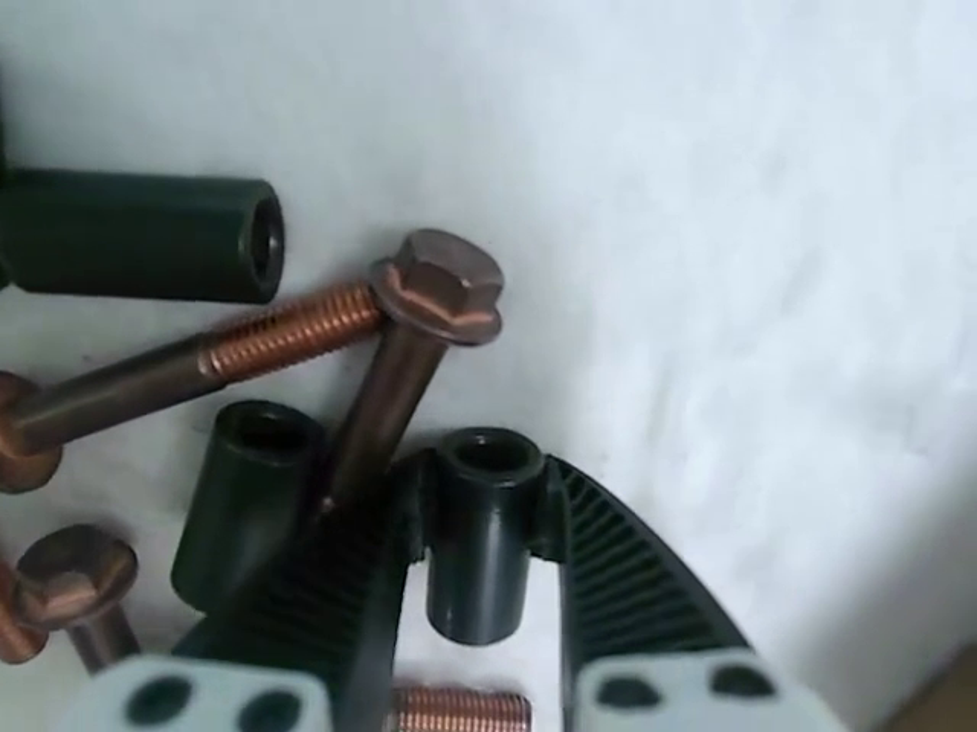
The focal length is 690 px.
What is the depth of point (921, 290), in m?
0.11
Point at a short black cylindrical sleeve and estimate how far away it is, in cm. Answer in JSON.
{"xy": [481, 551], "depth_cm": 11.7}
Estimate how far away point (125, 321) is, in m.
0.11
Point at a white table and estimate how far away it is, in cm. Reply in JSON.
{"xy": [733, 229], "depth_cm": 10.4}
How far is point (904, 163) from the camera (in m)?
0.10
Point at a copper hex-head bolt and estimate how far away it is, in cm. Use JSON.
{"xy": [414, 327], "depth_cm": 10.3}
